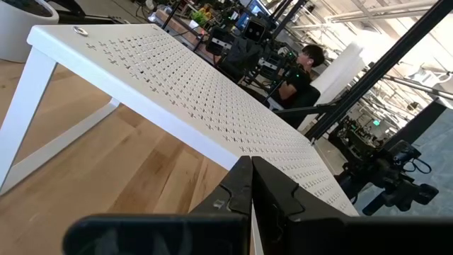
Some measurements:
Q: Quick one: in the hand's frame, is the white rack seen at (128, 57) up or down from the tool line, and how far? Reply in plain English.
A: The up/down move of the end effector in its own frame that lines it up with the white rack seen at (128, 57) is 4.8 centimetres up.
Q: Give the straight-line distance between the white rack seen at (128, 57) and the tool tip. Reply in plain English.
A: Distance from the claw tips to the white rack is estimated at 12.9 centimetres.
